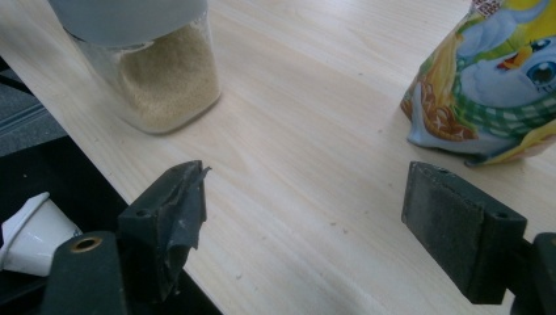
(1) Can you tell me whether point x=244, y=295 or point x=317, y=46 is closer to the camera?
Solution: point x=244, y=295
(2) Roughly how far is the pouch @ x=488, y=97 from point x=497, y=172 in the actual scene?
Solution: Just about 0.068m.
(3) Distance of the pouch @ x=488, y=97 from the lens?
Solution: About 0.139m from the camera.
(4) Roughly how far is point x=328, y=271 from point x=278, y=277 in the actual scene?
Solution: That's roughly 0.025m.
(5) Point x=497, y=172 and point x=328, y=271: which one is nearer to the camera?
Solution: Should be point x=328, y=271.
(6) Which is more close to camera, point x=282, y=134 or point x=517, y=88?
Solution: That would be point x=517, y=88.
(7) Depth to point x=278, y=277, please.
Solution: Looks like 0.143m.
